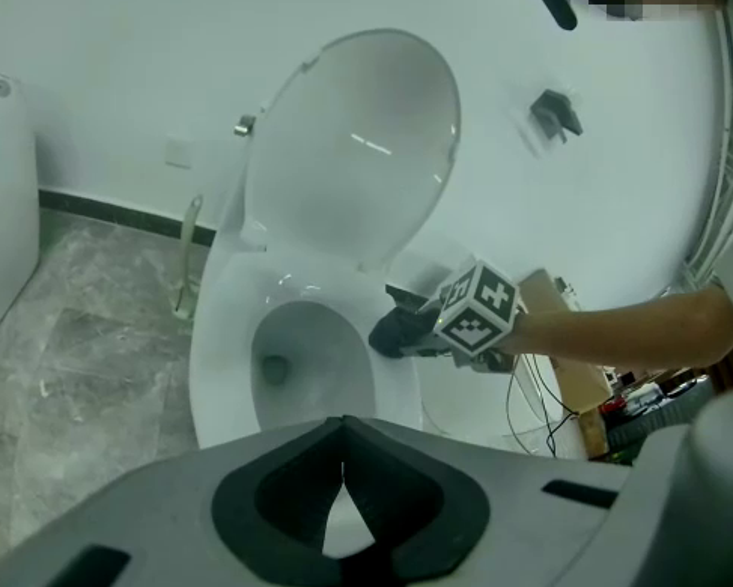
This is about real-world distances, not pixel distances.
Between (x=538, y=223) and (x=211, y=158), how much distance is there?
137.2 cm

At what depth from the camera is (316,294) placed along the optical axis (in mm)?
406

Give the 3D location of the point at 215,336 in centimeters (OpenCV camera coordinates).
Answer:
(-18.4, 5.2, 24.0)

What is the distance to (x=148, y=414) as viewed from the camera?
37.2cm

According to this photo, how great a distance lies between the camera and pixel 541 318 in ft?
0.86

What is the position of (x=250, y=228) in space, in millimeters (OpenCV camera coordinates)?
(-197, -116, 356)

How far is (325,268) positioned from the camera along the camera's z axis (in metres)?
0.43

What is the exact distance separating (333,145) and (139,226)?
2.768ft

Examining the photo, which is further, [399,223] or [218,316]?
[399,223]

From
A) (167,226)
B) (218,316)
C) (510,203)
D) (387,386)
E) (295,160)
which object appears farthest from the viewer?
(510,203)

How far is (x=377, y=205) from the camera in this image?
42.8 centimetres

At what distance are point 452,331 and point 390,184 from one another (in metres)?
0.29

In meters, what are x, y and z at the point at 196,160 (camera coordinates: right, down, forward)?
(-0.498, -0.416, 0.524)

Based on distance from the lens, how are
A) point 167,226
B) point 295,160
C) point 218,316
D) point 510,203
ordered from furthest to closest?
point 510,203 → point 167,226 → point 295,160 → point 218,316

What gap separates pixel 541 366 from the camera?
28.66 inches

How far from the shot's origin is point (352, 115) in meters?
0.31

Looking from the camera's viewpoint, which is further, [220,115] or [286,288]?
[220,115]

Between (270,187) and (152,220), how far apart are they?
680mm

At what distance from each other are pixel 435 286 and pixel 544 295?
683 mm

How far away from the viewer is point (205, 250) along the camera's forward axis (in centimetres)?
75.0

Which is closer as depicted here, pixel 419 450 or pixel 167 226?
pixel 419 450

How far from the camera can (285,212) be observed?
0.38m

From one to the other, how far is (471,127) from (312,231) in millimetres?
641
